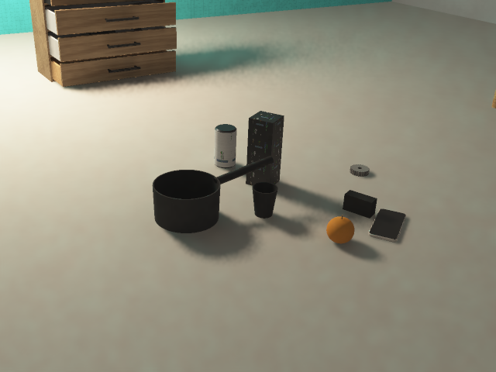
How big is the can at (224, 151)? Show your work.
Physical size ~ 13.1 cm
Edge pixels: (224, 167), (226, 124)
Apparent size = sqrt((226 - 224)**2 + (167 - 124)**2) = 43 px
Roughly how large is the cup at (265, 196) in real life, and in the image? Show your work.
Physical size ~ 9.5 cm
Edge pixels: (265, 182), (265, 218)
Apparent size = 218 - 182 = 36 px
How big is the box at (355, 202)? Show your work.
Physical size ~ 8.5 cm
Edge pixels: (344, 198), (375, 209)
Apparent size = sqrt((375 - 344)**2 + (209 - 198)**2) = 33 px
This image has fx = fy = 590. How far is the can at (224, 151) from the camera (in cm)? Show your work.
Depth = focal length * physical size / apparent size = 590 * 13.1 / 43 = 179.7 cm
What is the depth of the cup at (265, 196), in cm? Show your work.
Depth = focal length * physical size / apparent size = 590 * 9.5 / 36 = 155.7 cm
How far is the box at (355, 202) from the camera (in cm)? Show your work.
Depth = focal length * physical size / apparent size = 590 * 8.5 / 33 = 152.0 cm
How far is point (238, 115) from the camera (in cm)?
221.3
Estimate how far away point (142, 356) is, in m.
1.056
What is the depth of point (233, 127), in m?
1.762
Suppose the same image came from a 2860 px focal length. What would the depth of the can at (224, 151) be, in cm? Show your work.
Depth = focal length * physical size / apparent size = 2860 * 13.1 / 43 = 871.3 cm
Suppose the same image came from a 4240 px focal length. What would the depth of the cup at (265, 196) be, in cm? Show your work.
Depth = focal length * physical size / apparent size = 4240 * 9.5 / 36 = 1118.9 cm
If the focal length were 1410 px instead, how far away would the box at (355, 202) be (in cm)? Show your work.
Depth = focal length * physical size / apparent size = 1410 * 8.5 / 33 = 363.2 cm
